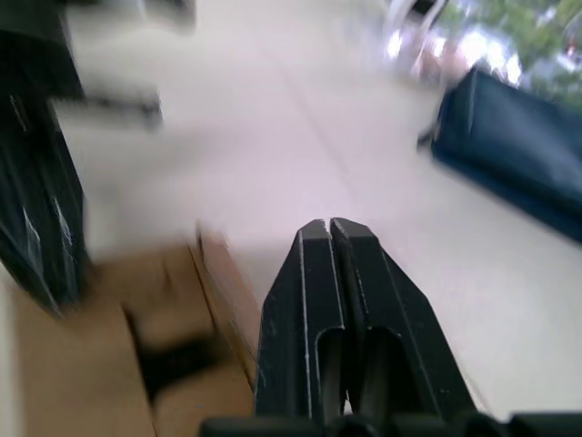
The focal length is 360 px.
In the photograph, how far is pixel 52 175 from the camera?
0.394ft

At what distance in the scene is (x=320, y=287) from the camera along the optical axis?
0.07m

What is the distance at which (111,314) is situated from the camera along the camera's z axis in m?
0.12

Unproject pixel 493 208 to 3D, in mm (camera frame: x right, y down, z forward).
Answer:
(193, -10, 340)

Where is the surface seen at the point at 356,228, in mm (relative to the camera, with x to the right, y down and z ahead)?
(14, 2, 81)

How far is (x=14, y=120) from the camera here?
4.46 inches

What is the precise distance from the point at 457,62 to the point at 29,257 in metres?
0.50

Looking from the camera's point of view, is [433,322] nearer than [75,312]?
Yes

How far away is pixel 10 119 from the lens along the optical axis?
0.11 m

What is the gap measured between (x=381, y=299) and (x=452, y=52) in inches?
19.46

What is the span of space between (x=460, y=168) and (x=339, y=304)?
13.54 inches

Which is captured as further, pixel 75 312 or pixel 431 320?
pixel 75 312

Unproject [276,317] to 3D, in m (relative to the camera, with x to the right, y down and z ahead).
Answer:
(-0.003, 0.017, 0.062)

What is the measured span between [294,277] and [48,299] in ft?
0.30

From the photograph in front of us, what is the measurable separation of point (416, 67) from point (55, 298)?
0.46 m

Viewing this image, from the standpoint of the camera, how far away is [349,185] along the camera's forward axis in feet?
0.99

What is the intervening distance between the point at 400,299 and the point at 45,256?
11.1 cm

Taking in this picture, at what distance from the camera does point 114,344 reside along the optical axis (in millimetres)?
118

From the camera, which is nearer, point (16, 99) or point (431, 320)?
point (431, 320)

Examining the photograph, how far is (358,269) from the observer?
69 mm

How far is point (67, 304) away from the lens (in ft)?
0.39
